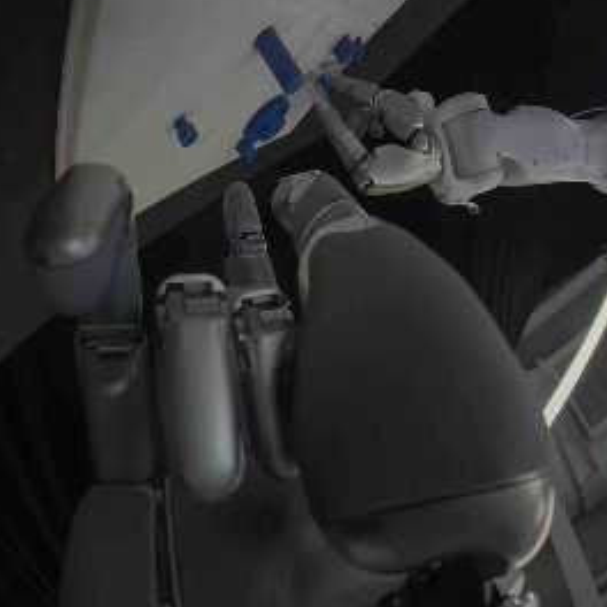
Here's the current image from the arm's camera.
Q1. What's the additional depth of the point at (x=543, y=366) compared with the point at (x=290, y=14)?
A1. 2.21 meters.

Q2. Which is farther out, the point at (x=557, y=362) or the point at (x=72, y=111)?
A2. The point at (x=557, y=362).

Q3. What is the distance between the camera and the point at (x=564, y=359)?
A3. 2.26 meters.

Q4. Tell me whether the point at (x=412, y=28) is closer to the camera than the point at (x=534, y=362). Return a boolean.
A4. True

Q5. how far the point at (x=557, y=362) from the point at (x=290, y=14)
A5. 3.24 meters.

